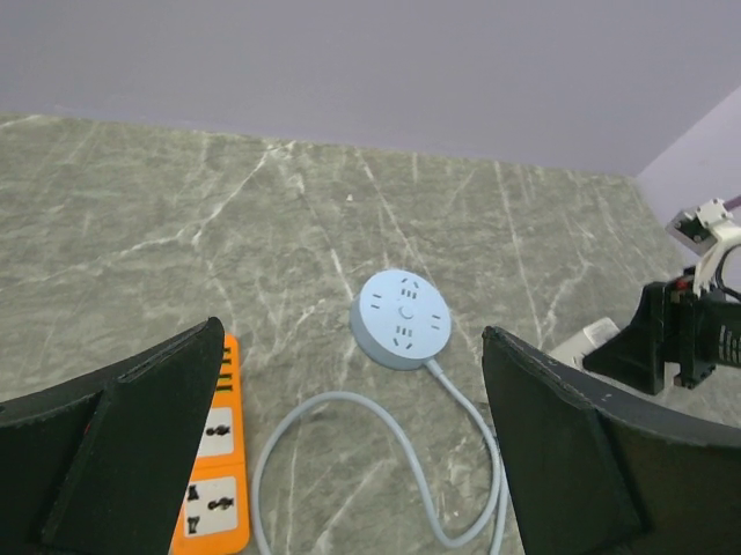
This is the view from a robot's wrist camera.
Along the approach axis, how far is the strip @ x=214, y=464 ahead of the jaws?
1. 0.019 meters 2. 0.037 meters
1

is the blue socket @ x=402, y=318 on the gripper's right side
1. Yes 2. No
1

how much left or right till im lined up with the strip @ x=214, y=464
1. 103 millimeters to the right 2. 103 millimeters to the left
2

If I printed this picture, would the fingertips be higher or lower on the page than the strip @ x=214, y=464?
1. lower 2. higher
2

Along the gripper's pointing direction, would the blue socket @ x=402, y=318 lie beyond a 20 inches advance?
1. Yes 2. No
2

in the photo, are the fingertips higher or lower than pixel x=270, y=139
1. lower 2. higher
1

